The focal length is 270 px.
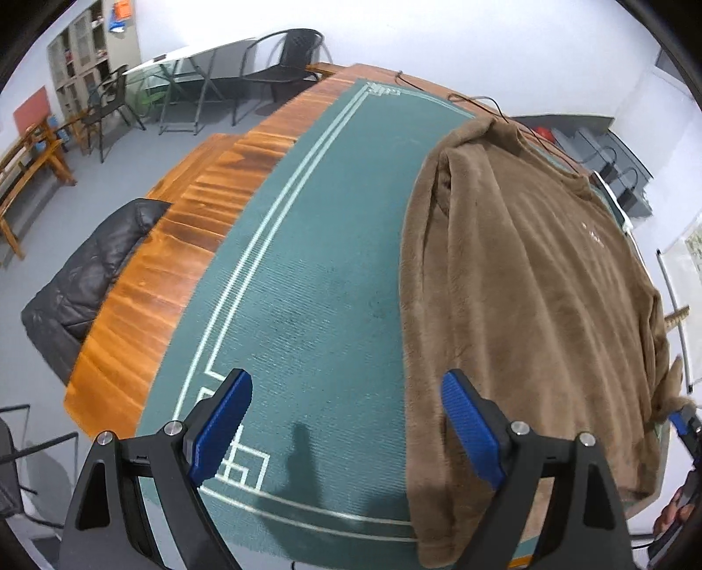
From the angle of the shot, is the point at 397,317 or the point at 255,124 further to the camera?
the point at 255,124

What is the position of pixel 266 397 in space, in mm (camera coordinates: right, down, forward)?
(-51, 62, 155)

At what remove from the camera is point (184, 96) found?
1695mm

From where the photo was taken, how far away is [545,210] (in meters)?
0.28

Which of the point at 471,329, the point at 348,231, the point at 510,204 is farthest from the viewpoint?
the point at 510,204

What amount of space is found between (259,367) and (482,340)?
0.517 feet

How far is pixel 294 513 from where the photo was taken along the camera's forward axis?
0.12 metres

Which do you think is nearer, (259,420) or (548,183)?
(259,420)

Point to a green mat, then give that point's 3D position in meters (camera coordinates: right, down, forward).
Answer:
(306, 272), at (-0.030, -0.020, 0.202)

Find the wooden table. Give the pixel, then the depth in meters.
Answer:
[175,246], 0.201 meters

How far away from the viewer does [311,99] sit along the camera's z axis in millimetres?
367

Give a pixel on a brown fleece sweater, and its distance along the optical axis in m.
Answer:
(526, 281), 0.193 m

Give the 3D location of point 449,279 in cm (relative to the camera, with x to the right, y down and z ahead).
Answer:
(8.0, -1.5, 20.0)

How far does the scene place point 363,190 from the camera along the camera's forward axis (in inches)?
9.96

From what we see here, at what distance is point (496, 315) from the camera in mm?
186

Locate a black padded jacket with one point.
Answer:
(87, 281)

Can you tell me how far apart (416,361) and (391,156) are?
247 millimetres

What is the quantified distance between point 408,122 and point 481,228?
0.26 metres

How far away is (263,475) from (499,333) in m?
0.19

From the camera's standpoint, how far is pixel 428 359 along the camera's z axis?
17.0 centimetres

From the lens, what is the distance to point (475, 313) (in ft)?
0.62
